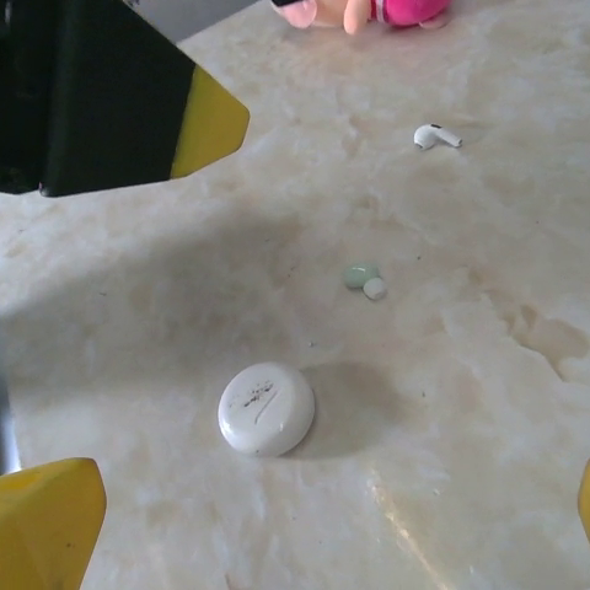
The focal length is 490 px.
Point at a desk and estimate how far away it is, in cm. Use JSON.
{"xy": [585, 246], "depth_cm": 27.3}
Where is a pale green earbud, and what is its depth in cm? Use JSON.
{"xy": [363, 280], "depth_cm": 28.6}
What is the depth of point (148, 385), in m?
0.285
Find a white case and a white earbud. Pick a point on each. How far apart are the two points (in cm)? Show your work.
White case: pixel (266, 409), depth: about 23.7 cm
White earbud: pixel (439, 137), depth: about 34.3 cm
Offset across the image: about 20.1 cm
Depth offset = 34.3 - 23.7 = 10.6 cm
Total distance = sqrt(offset across the image^2 + depth offset^2) = sqrt(20.1^2 + 10.6^2) = 22.7 cm
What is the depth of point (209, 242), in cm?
34.3
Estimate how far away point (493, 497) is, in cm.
21.1
